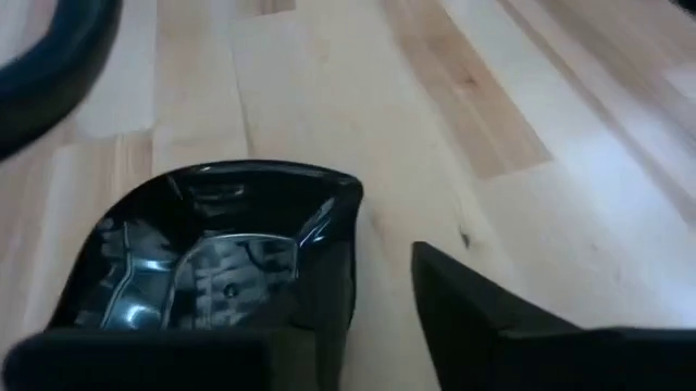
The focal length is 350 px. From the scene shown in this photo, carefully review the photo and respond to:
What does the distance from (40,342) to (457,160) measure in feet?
0.492

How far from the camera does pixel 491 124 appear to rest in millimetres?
170

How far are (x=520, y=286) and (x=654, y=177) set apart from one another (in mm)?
85

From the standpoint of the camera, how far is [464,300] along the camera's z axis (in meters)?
0.069

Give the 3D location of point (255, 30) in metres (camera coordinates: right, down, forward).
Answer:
(-0.057, -0.101, 0.210)

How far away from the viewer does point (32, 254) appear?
0.449ft

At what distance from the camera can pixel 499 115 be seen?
6.79 inches

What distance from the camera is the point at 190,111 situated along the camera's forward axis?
17.6cm

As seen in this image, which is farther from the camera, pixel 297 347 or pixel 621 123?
pixel 621 123

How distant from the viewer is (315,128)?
0.169 m

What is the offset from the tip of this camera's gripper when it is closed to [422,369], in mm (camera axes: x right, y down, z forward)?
(13, 37, 5)

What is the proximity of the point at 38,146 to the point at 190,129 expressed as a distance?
2.83 inches

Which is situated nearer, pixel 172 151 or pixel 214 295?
pixel 214 295

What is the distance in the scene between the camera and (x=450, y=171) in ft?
0.509

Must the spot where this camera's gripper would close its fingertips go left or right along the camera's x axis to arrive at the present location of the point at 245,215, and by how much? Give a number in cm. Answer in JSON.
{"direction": "left", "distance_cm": 4.6}

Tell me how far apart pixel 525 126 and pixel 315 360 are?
156 mm

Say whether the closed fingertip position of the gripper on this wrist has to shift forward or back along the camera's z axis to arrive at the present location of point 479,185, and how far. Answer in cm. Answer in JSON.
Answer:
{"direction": "forward", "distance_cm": 4.2}

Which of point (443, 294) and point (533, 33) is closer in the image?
point (443, 294)

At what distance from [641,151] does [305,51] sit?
0.175 meters

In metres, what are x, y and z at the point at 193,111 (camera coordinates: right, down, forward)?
(-0.079, -0.044, 0.176)

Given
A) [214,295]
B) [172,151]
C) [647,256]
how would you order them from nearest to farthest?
[214,295]
[647,256]
[172,151]

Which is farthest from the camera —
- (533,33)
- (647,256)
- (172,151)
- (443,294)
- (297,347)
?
(533,33)

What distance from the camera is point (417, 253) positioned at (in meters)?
0.100

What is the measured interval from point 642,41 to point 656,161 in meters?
0.091

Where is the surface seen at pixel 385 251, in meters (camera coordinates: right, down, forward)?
(0.014, 0.020, 0.136)

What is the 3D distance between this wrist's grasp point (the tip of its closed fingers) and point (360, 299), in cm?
2.5

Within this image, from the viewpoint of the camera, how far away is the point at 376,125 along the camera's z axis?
170 millimetres
